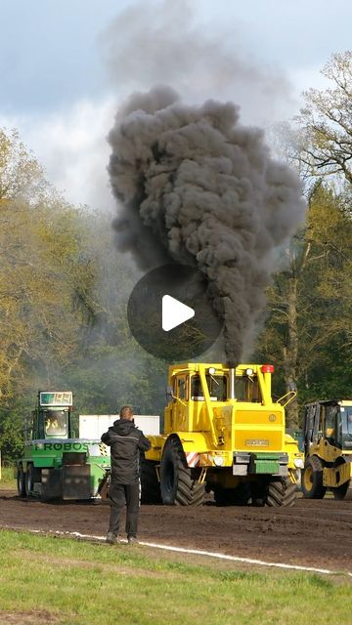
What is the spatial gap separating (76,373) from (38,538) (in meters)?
38.0

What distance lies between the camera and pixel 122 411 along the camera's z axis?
16.0 m

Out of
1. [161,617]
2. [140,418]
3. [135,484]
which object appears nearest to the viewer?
[161,617]

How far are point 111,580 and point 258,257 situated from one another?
58.9 ft

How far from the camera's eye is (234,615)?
32.3 ft

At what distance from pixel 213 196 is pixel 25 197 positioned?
27437 millimetres

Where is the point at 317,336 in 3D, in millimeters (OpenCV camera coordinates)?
(5855, 993, 48812)

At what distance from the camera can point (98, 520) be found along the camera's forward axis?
21.0 meters

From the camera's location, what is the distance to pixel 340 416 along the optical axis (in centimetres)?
3048

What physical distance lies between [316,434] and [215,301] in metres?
6.58

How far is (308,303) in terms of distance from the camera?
5006 centimetres

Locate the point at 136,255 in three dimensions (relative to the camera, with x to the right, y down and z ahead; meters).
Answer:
(-1.03, -1.48, 30.58)

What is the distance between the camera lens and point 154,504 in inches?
1035

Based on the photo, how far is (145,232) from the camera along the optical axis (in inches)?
1167

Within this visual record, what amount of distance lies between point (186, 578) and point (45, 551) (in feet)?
10.3

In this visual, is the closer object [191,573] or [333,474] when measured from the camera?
[191,573]

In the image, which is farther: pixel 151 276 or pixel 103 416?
pixel 103 416

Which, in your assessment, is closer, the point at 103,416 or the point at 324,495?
the point at 324,495

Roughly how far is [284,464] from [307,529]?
621 cm

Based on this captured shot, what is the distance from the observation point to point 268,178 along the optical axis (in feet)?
102

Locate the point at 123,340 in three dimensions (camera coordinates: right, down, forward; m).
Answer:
(-2.45, 1.31, 55.25)

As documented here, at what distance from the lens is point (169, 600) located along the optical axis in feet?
34.8

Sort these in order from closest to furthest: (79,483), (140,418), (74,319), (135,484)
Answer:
1. (135,484)
2. (79,483)
3. (140,418)
4. (74,319)
